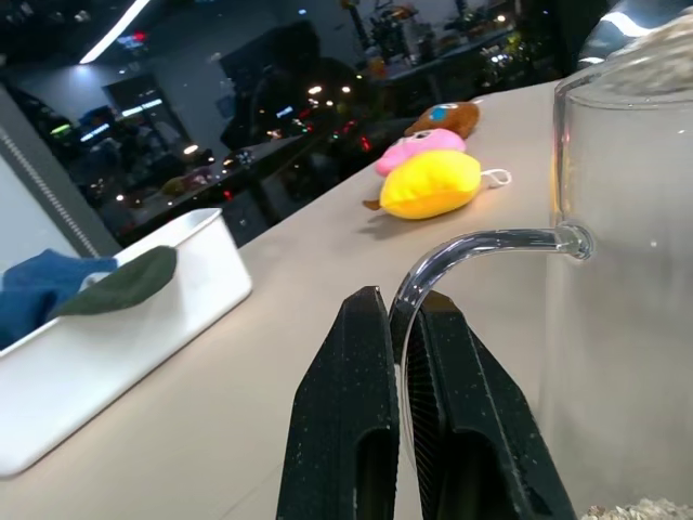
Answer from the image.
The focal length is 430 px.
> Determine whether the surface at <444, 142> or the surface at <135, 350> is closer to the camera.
the surface at <135, 350>
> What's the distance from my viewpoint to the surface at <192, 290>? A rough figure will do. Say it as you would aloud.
thirty-eight centimetres
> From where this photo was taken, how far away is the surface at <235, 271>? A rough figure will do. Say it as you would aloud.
forty-one centimetres
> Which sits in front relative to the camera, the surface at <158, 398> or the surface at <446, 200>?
the surface at <158, 398>
